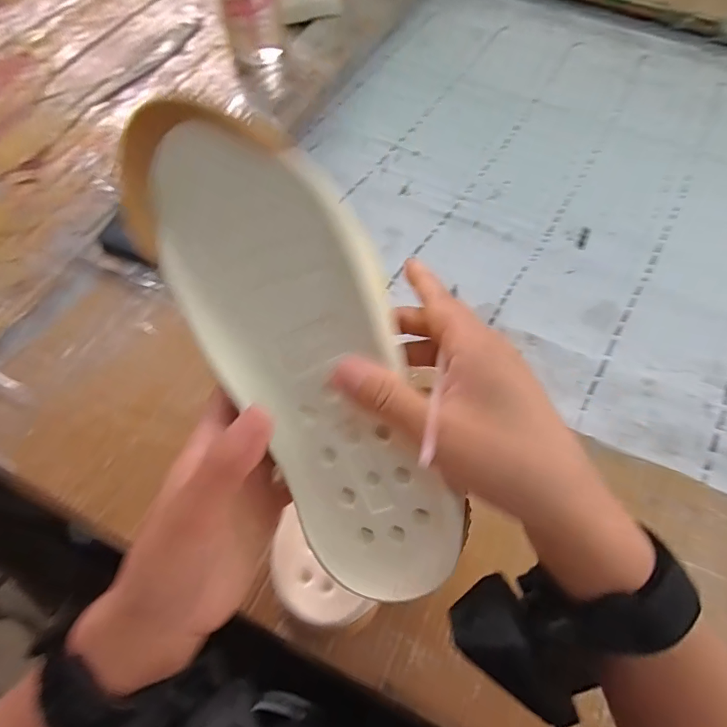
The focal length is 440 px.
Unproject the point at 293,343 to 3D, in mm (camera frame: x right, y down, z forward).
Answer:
(-35, -10, 223)

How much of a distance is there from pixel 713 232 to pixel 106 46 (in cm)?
90.2

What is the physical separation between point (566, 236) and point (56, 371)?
0.60 meters

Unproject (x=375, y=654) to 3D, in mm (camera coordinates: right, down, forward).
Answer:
(9, 218, 333)

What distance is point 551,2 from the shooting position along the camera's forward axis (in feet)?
2.79

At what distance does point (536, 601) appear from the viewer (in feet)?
0.62

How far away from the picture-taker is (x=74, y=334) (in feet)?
1.48

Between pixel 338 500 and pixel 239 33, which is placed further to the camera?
pixel 239 33

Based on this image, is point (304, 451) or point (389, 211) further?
point (389, 211)

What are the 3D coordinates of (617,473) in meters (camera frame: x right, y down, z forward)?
(0.229, 0.099, 0.400)

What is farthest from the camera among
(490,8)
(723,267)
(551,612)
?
(490,8)

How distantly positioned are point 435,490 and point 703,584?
305 mm

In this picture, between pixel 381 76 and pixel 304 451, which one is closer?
pixel 304 451

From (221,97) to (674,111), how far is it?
69.3 cm

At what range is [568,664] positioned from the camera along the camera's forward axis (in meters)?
0.17

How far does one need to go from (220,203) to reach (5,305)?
0.38 metres

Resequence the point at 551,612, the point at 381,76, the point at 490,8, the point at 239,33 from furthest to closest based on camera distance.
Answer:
the point at 490,8, the point at 381,76, the point at 239,33, the point at 551,612

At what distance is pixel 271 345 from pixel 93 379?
0.987ft

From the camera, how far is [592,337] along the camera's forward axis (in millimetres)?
502

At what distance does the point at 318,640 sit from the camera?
33.9 centimetres

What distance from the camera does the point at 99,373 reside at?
43.4cm

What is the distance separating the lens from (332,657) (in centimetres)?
33.4

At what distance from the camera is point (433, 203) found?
1.955 ft
